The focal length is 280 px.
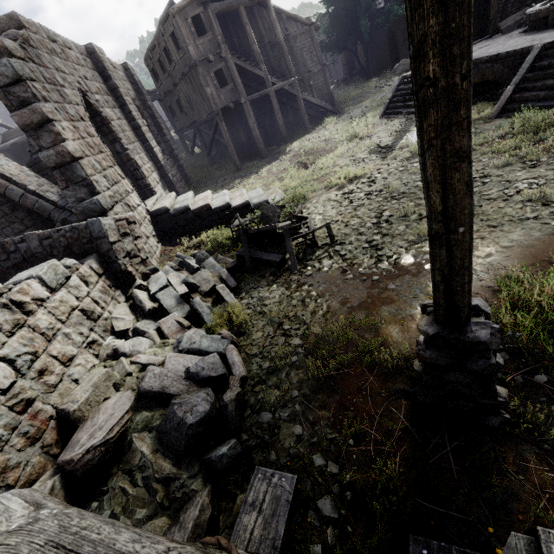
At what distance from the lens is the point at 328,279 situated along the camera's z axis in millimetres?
5895

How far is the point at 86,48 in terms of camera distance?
453 inches

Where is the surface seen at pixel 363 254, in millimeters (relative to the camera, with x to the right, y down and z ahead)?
(1916, -486, 6102)

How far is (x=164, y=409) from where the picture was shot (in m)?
3.99

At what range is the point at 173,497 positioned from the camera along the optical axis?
3.24 meters

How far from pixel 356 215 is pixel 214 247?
15.5ft

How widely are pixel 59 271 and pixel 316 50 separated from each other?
90.1 ft

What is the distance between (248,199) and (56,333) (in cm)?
802

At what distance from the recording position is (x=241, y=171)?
65.1 feet

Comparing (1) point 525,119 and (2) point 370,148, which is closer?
(1) point 525,119

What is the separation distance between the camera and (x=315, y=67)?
23.9 m

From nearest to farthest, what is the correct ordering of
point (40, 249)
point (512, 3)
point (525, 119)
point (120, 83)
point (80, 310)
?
point (80, 310)
point (40, 249)
point (525, 119)
point (120, 83)
point (512, 3)

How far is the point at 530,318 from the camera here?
131 inches

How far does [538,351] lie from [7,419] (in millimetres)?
5961

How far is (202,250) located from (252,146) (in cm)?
1652

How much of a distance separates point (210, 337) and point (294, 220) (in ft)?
16.6

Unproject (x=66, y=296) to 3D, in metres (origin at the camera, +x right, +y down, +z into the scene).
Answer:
(-3.93, 0.36, 5.16)

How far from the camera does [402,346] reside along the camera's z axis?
3867 mm

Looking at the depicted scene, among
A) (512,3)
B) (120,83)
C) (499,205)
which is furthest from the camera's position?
(512,3)

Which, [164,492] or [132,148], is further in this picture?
[132,148]

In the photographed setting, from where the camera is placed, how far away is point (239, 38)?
793 inches

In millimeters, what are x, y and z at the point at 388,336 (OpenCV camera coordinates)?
(1689, 901, 4207)

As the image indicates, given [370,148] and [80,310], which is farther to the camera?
[370,148]
